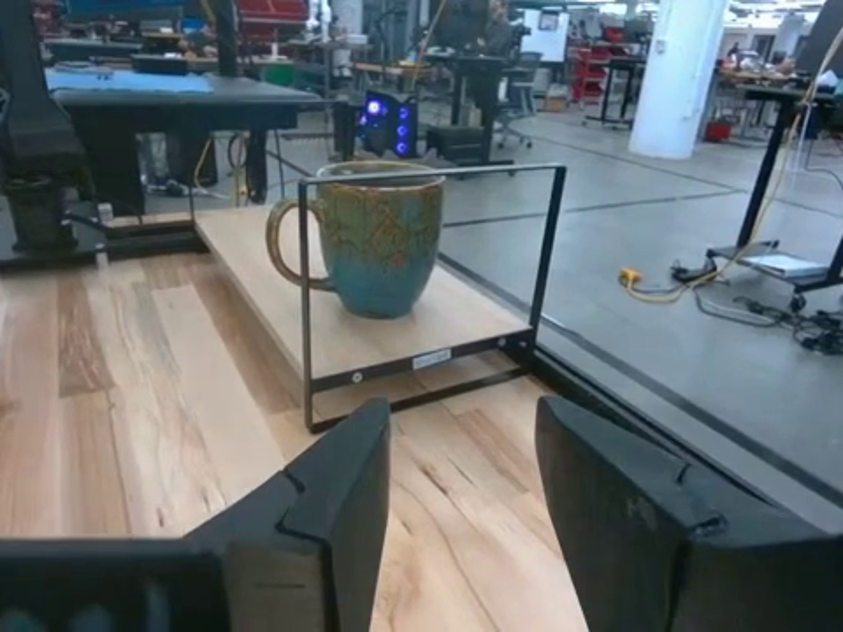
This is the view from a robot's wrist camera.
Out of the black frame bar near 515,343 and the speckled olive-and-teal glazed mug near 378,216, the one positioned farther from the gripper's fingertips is the black frame bar.
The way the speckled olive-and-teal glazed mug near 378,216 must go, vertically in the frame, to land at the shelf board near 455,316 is down.
